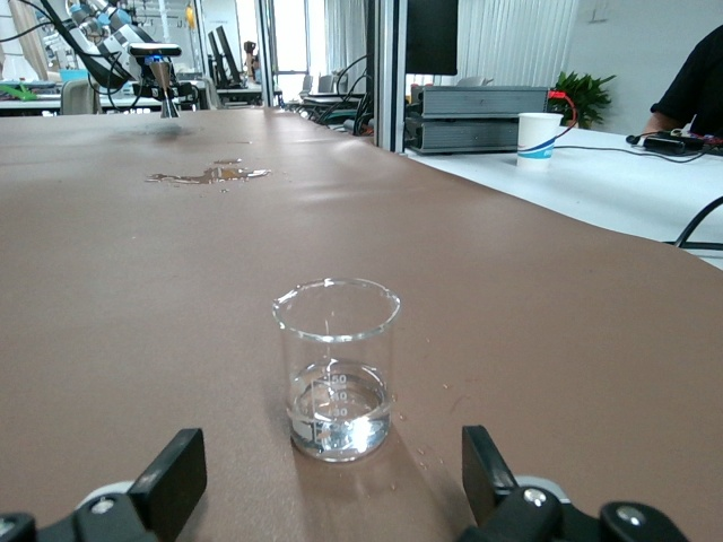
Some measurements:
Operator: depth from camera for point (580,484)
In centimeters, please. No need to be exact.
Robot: It's 16 centimeters away.
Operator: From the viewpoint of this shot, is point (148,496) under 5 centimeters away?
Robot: no
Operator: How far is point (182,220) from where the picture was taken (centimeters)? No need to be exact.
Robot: Roughly 44 centimeters from the viewpoint.
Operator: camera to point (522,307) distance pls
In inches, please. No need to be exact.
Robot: Approximately 11 inches.
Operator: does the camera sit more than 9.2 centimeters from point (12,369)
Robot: yes
